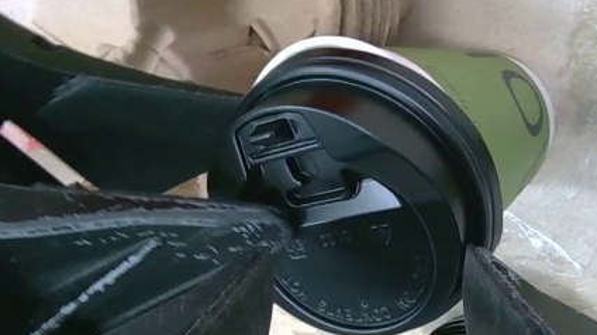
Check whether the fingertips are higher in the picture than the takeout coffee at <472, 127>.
no
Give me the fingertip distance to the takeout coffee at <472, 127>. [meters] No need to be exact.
~0.04 m
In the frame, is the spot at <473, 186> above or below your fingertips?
above
